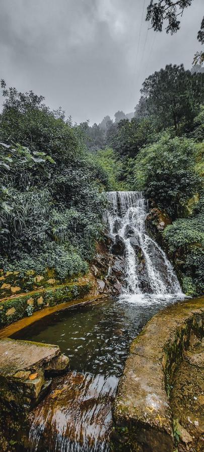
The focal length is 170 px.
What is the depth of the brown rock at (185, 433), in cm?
147.1
